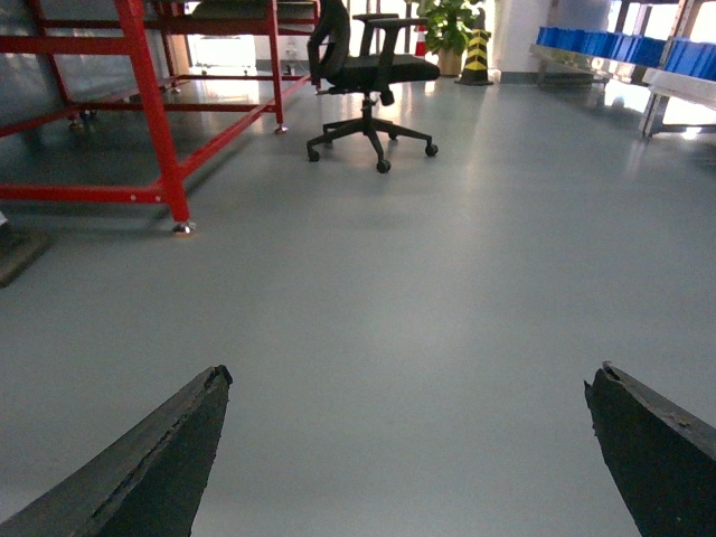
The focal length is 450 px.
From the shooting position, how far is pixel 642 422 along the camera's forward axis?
3.19 inches

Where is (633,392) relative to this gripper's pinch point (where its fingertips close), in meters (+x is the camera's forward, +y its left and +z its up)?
(-0.016, -0.042, 0.001)

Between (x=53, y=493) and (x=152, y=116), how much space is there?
1.424 m

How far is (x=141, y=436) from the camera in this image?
77 mm

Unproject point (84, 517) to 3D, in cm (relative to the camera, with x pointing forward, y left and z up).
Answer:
(6.2, 3.9, -3.3)

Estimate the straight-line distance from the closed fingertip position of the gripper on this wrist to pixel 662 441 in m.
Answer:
0.049

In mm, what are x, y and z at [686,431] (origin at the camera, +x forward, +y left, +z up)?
(75, -54, -25)

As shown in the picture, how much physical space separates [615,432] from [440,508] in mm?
687

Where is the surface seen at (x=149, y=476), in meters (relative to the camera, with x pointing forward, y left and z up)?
(0.074, 0.035, -0.032)

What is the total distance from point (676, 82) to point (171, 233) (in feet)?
7.806

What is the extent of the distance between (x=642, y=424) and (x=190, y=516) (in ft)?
0.286

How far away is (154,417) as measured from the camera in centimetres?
8.3

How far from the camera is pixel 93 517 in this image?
0.063 metres

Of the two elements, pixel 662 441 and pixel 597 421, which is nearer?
pixel 662 441

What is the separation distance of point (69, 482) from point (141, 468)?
0.033ft

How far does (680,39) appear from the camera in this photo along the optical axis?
2189 mm

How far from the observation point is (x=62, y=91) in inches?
102.11

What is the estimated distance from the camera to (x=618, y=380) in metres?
0.089

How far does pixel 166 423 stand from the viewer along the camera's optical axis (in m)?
0.080

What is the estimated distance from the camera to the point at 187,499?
0.280 ft

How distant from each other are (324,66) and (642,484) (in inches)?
82.07
